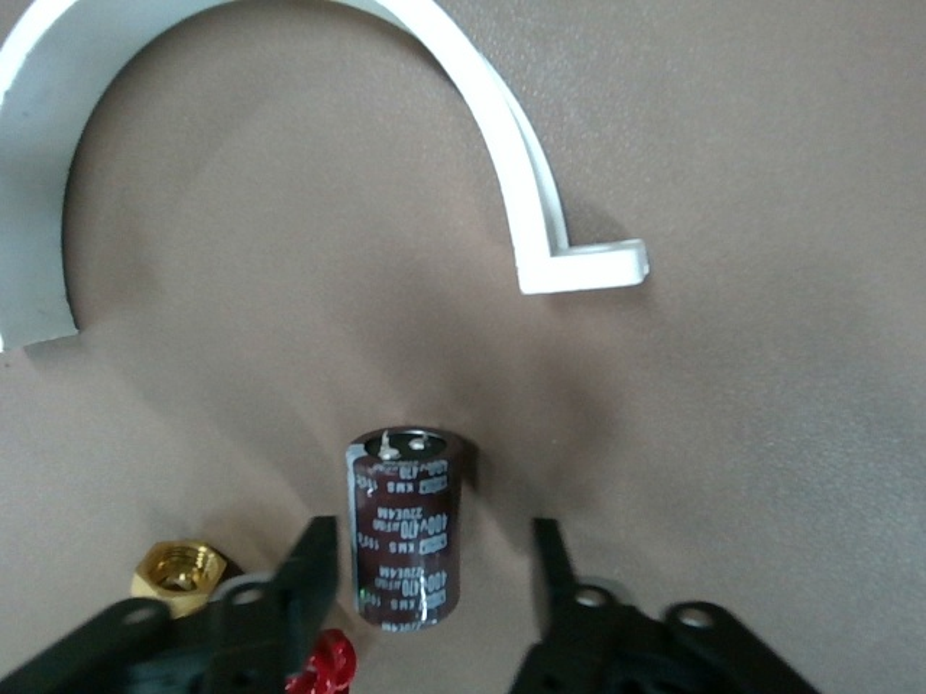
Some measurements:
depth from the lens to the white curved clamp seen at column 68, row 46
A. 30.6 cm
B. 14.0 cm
B

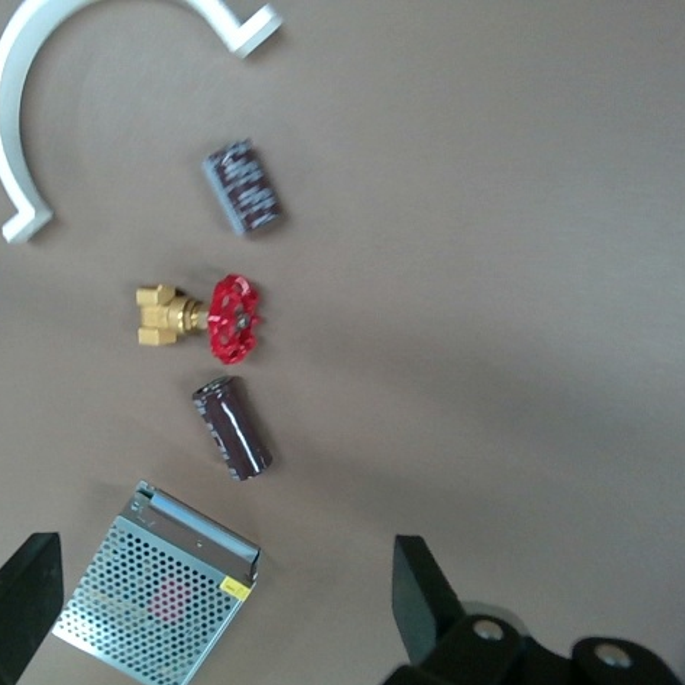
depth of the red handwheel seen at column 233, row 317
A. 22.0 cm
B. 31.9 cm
B

